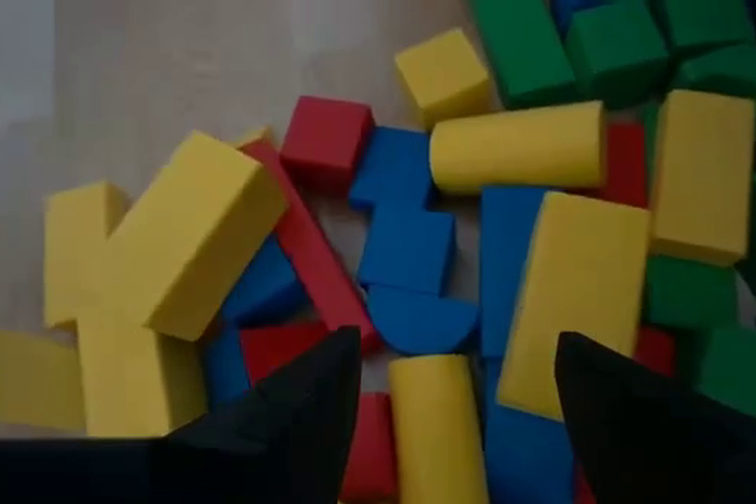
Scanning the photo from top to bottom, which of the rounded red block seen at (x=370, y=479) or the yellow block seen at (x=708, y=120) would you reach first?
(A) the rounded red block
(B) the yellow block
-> B
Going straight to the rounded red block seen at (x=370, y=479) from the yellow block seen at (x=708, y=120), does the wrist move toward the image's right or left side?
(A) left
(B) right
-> A
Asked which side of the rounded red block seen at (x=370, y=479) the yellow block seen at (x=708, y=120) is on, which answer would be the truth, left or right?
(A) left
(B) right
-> B
